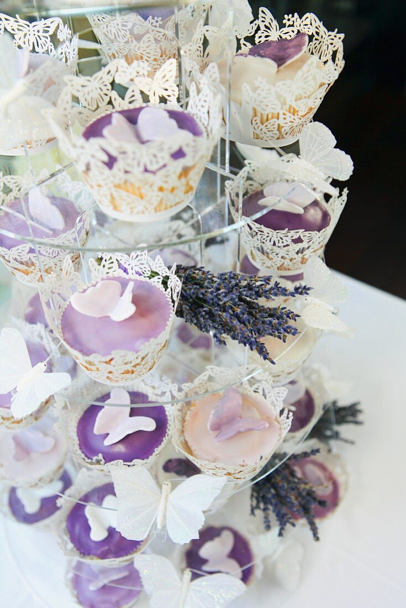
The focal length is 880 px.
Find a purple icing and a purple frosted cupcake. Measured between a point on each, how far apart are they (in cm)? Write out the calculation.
Purple icing: at (133, 119), depth ~ 49.5 cm
Purple frosted cupcake: at (152, 176), depth ~ 45.3 cm
Offset in the image plane ~ 4.1 cm
Depth offset = 49.5 - 45.3 = 4.2 cm
Distance = sqrt(offset in the image plane**2 + depth offset**2) = sqrt(4.1**2 + 4.2**2) = 5.9 cm
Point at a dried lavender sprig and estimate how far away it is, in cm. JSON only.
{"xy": [237, 306], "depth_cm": 53.8}
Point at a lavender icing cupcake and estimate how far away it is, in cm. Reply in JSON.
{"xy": [118, 429], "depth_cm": 58.3}
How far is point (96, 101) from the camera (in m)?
0.514
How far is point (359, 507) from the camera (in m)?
0.696
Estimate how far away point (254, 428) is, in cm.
58.8
